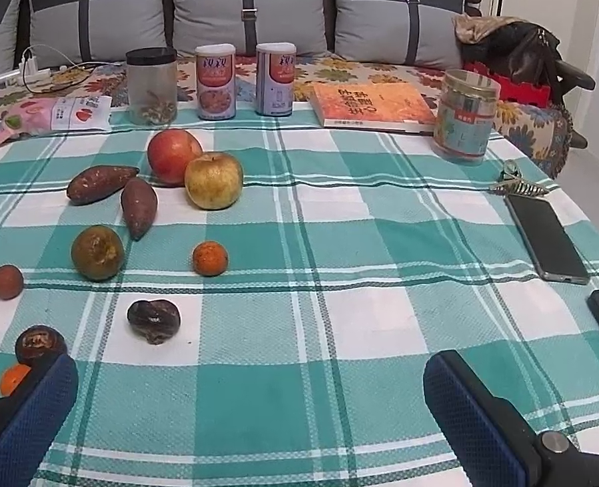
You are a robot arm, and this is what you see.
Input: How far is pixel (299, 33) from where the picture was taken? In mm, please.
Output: I'd estimate 1333 mm.
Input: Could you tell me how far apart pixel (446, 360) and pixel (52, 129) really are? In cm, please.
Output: About 68.3 cm apart.
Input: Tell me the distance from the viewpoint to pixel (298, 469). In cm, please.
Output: It's about 22.9 cm away.
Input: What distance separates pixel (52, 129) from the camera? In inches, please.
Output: I'd estimate 22.5 in.
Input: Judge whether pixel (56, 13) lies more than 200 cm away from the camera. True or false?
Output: false
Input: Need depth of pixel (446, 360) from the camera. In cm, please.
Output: That's 10.7 cm.
